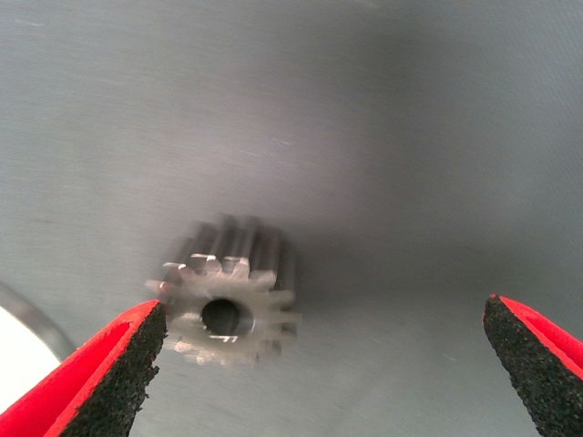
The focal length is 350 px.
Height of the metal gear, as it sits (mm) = 26
